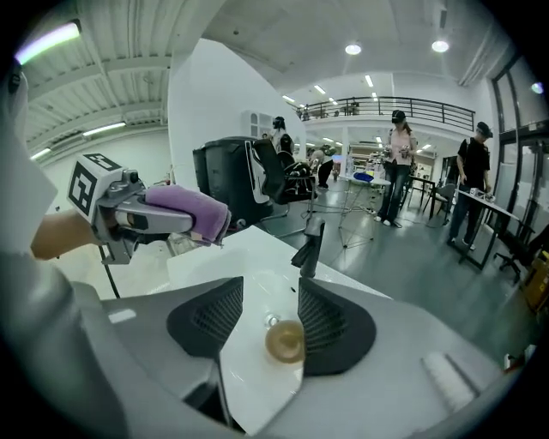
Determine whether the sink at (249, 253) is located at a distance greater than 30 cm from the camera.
yes
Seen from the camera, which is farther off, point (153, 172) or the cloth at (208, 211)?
It's point (153, 172).
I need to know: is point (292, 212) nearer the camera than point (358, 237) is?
no
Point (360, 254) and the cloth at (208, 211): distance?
The distance is about 139 cm.
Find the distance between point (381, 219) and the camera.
Close to 166 cm.
